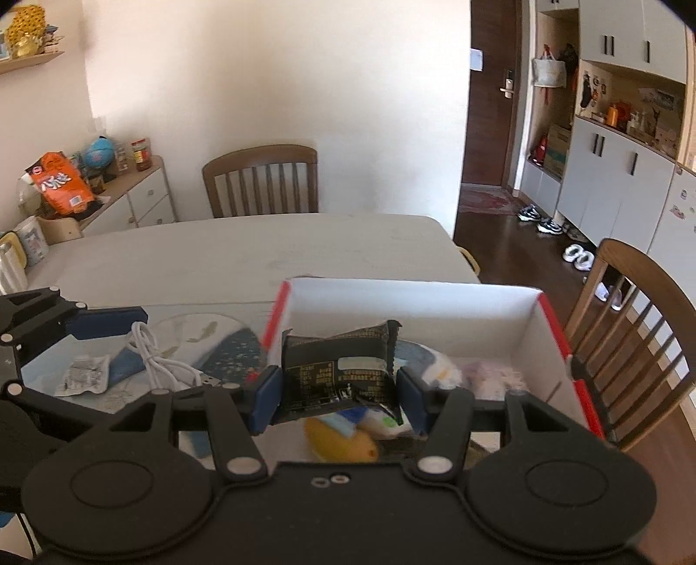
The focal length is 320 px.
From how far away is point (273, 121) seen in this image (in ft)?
3.632

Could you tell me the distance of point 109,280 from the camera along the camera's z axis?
1.750 ft

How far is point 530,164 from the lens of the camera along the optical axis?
235.8 cm

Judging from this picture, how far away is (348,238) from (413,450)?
42.4 cm

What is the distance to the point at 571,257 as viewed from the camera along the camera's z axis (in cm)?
180.5

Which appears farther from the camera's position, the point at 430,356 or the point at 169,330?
the point at 169,330

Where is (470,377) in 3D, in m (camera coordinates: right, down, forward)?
(0.130, 0.081, 0.301)

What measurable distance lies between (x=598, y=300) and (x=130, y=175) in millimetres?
2565

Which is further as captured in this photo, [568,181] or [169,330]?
[568,181]

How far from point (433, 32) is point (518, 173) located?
7.038 ft

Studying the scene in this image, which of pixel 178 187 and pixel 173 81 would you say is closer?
pixel 173 81

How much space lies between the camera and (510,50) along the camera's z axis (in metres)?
1.939

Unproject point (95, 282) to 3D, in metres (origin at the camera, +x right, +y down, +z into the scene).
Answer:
(-0.508, -0.030, 0.533)

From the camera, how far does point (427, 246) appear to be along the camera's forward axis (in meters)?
0.578

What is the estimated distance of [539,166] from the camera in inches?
87.89

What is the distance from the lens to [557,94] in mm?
1883

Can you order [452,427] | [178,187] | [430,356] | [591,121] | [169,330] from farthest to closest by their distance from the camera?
[591,121] → [178,187] → [169,330] → [430,356] → [452,427]

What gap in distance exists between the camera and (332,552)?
0.116 feet

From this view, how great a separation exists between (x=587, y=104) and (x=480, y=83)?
101.3 centimetres

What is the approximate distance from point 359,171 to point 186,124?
0.752 metres

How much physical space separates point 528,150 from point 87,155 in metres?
3.193

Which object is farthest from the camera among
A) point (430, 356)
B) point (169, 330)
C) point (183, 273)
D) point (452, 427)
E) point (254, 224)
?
point (254, 224)

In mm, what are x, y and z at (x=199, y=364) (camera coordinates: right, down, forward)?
(-178, 85, 378)
